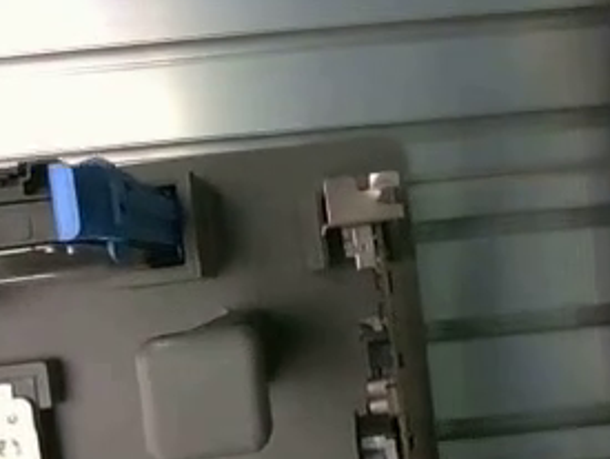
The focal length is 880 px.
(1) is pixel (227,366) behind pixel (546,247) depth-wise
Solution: no
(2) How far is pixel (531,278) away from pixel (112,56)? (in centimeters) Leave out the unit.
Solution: 18.8
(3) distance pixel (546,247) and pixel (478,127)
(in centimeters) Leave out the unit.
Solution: 5.5
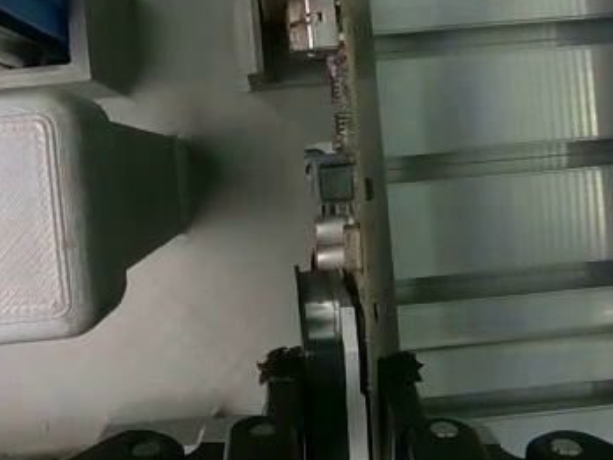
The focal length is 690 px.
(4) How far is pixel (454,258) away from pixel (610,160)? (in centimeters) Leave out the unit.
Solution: 6.0
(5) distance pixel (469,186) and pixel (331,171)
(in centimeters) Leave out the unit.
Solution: 9.6
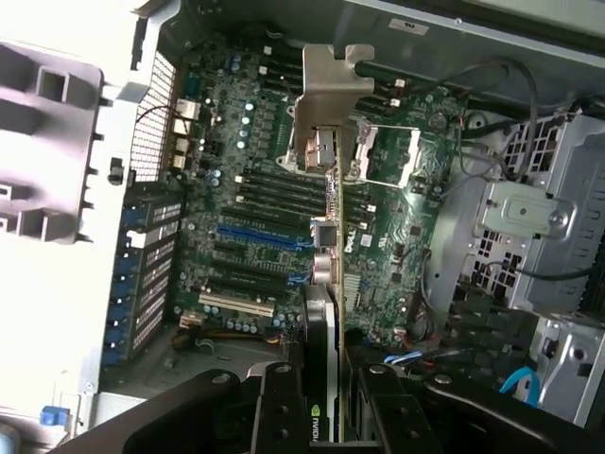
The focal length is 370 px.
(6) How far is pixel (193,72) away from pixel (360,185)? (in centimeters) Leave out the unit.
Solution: 21.7
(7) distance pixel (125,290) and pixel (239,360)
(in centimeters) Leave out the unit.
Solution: 14.0
